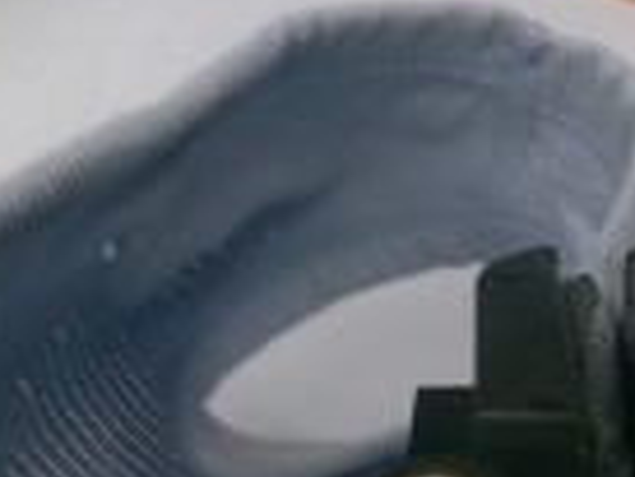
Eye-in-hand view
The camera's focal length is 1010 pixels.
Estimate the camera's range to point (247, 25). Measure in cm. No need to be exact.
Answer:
33
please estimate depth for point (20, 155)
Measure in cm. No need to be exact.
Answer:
30
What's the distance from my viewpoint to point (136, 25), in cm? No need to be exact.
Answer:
34
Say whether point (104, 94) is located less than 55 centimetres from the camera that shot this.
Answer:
Yes.
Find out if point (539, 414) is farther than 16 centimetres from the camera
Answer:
No.
